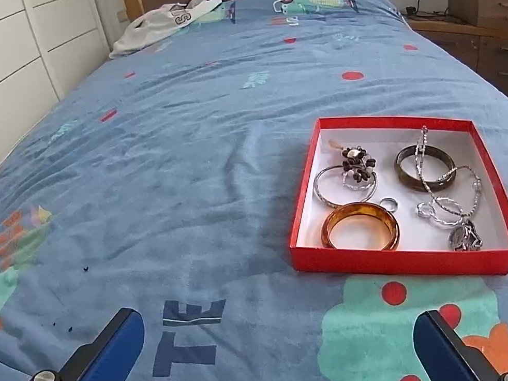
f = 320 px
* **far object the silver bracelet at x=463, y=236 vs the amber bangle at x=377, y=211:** the amber bangle
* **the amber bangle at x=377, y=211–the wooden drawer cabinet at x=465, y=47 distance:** 163.3 centimetres
